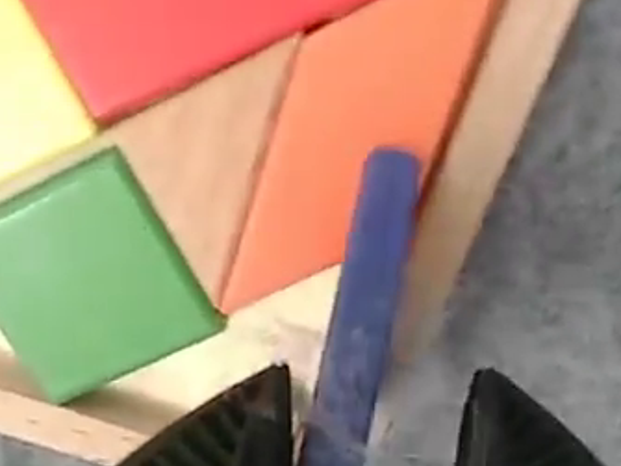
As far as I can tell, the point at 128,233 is 5.6 inches from the camera.
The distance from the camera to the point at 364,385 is 4.9 inches.
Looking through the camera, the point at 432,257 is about 5.6 inches away.
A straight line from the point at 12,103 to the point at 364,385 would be 2.8 inches long.
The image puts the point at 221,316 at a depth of 5.9 inches.
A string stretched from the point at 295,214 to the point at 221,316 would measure 0.9 inches.
